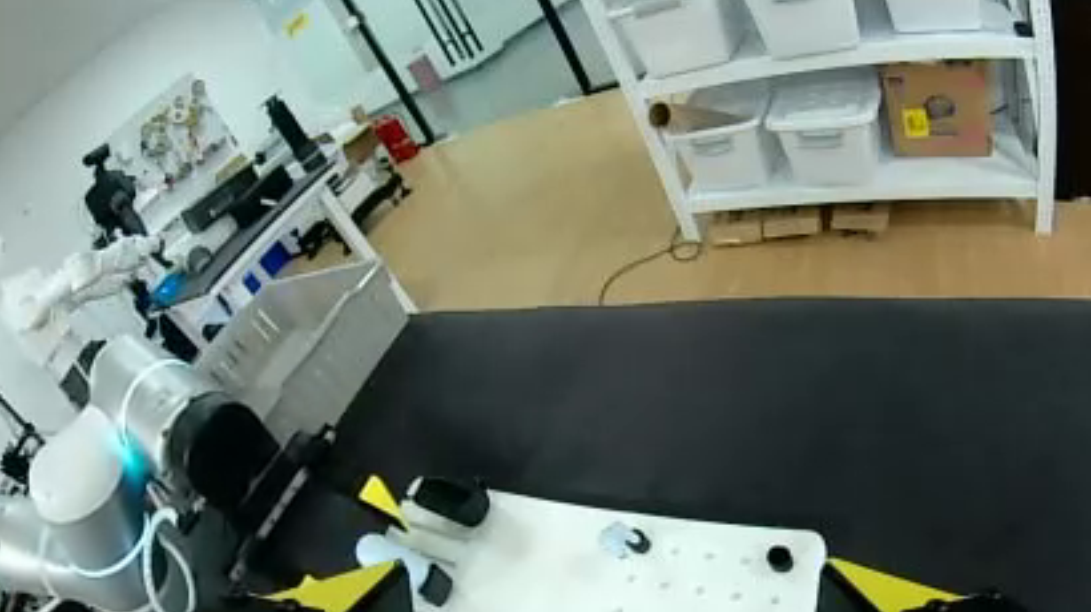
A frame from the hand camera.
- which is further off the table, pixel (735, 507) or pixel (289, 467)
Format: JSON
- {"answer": "pixel (289, 467)"}
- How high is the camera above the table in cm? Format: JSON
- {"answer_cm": 27.5}
